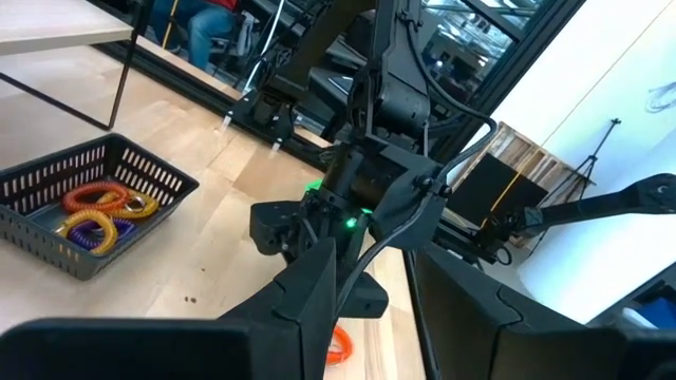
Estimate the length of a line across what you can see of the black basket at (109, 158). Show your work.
Actual size ≈ 16.4 cm
Edge pixels: (18, 246), (141, 148)
Apparent size = √((141 − 18)² + (246 − 148)²) = 157 px
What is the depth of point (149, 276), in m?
0.359
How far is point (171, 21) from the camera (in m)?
2.130
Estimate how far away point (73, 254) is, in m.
0.296
